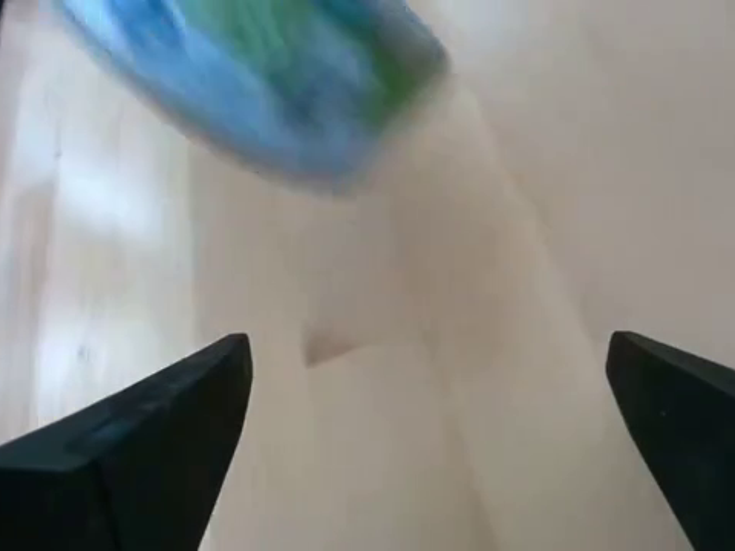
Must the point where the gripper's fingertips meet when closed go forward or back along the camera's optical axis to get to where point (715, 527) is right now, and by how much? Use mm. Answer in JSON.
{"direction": "back", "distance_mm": 33}

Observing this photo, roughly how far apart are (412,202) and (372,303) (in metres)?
0.044

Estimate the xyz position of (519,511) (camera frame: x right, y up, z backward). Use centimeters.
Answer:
(4.5, -6.9, -14.5)

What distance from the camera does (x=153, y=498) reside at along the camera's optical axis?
0.234 feet

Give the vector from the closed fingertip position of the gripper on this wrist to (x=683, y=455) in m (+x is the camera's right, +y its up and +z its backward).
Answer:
(0.040, -0.012, 0.026)

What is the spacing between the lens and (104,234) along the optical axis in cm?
26.7

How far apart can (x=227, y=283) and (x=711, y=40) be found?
0.210 m

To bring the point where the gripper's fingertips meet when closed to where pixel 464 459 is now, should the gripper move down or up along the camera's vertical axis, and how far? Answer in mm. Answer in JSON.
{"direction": "down", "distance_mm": 39}

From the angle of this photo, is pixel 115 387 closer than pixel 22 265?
Yes

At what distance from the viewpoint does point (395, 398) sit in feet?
0.567

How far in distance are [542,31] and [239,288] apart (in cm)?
16.8

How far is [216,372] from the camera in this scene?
0.089m

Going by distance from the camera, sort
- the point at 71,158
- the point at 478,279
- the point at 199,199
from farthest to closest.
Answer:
the point at 71,158 > the point at 199,199 > the point at 478,279

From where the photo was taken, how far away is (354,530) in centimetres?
16.2

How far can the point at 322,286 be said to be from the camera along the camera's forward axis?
0.202 m

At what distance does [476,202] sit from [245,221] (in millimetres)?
106

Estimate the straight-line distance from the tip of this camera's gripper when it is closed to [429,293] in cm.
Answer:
7.5

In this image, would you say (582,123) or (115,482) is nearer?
(115,482)

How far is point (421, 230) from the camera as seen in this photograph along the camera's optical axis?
0.193m

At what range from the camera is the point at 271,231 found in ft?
0.732

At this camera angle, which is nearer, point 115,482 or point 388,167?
point 115,482

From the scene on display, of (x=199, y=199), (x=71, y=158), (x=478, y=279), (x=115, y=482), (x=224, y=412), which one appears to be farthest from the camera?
(x=71, y=158)

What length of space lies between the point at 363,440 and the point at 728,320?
118 mm

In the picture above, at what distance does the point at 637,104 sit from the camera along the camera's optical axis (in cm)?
17.8

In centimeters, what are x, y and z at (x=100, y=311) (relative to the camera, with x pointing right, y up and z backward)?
(-13.0, -1.7, -24.6)

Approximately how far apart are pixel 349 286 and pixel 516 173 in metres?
0.077

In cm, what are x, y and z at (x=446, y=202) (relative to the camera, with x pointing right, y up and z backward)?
(3.1, 2.8, -19.4)
